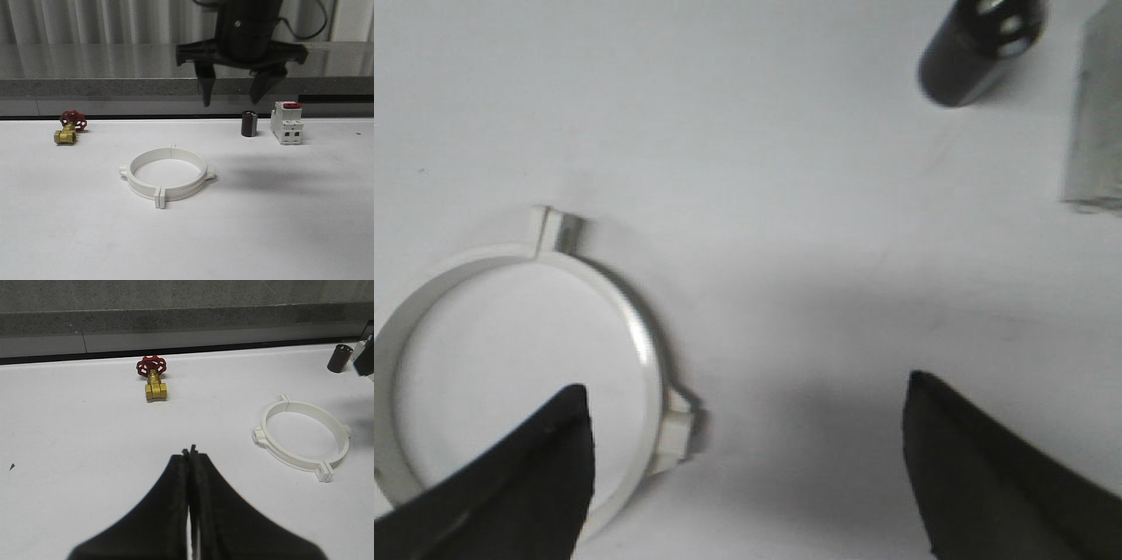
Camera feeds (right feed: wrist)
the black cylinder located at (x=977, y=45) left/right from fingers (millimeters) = right: 72
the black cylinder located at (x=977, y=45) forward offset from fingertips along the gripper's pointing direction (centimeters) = 10.4
